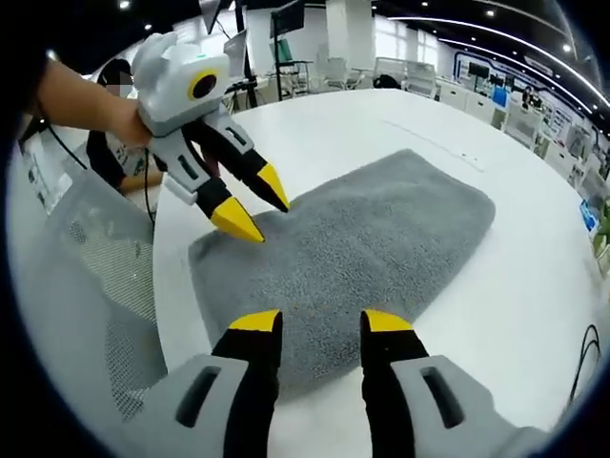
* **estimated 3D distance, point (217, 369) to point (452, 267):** 217 mm
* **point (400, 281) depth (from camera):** 174 mm
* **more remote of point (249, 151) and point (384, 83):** point (384, 83)
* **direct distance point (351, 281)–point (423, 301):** 72 mm
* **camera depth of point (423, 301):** 156 mm
